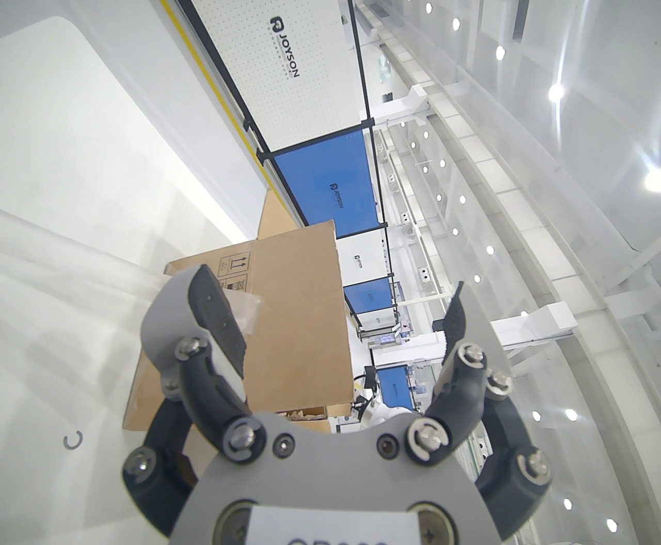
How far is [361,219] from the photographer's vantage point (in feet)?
10.577

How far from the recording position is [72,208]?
269 mm

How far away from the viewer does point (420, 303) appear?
6562 mm

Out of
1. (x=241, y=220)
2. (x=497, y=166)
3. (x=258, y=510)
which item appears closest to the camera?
(x=258, y=510)

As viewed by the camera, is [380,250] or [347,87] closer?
[347,87]

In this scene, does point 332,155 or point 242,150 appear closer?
point 242,150

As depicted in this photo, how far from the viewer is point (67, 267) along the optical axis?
0.833 ft

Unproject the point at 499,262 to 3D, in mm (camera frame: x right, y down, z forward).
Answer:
(3713, -229, 5594)

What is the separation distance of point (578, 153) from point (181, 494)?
18.958ft

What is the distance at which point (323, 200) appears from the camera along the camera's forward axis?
9.630 ft

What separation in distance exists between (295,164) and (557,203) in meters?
4.828

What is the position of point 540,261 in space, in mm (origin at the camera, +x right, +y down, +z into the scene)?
(3780, -196, 4471)

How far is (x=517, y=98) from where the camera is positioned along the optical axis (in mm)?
4586

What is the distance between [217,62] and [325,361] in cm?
242.9

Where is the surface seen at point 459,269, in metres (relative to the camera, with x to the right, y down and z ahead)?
(3.324, -0.076, 6.695)

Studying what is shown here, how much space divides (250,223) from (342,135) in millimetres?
1200

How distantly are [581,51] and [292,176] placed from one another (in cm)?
474.9

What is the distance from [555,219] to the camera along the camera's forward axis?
4433 mm

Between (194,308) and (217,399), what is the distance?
0.114ft

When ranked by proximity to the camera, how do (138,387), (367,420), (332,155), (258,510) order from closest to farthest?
1. (258,510)
2. (138,387)
3. (367,420)
4. (332,155)

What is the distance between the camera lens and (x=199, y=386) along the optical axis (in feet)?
0.232

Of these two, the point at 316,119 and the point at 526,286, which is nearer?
the point at 316,119

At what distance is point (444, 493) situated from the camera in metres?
0.052
